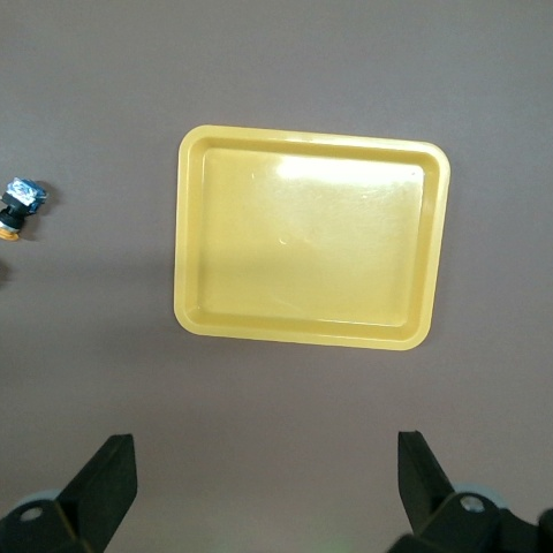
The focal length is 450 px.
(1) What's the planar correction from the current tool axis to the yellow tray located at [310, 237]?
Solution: Right: 3.3 centimetres / up: 6.3 centimetres.
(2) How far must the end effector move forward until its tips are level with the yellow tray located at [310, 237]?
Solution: Approximately 43.4 centimetres.
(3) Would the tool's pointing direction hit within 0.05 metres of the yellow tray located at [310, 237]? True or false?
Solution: False.
